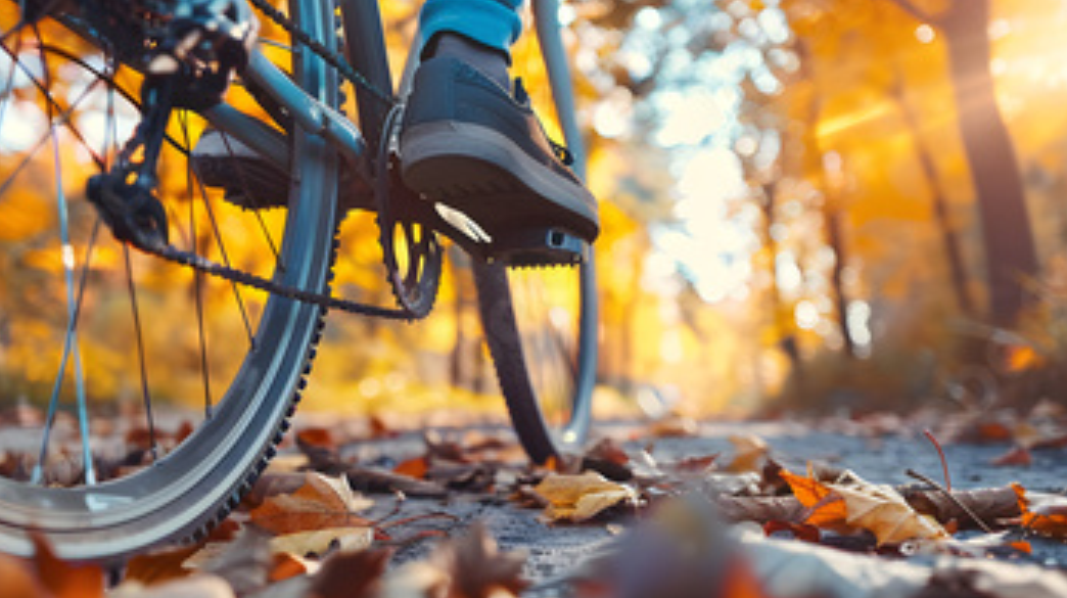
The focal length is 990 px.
**Question:** How far off is the black shoe at [489, 157] from whoever took this picture, in cm?
**Answer:** 90.9 centimeters.

**Question:** quick q: the spot at pixel [633, 590] under 30 centimeters from the cam?
**Answer:** No.

**Question:** What is the direct line distance between the black shoe at [489, 157] and the spot at pixel [633, 590], in cm?
**Answer:** 53.9 centimeters.

**Question:** Is the spot at pixel [99, 535] more than 100 centimeters from where the picture was taken?
**Answer:** No.

**Question:** How far is the spot at pixel [99, 535] from the spot at pixel [280, 320], in cm?
**Answer:** 31.9 centimeters.

**Question:** What's the range from the camera to the spot at pixel [280, 320], in cm?
**Answer:** 93.0 centimeters.

**Question:** What's the distance to the spot at pixel [525, 237] from the camera position, in cm?
**Answer:** 107.5 centimeters.

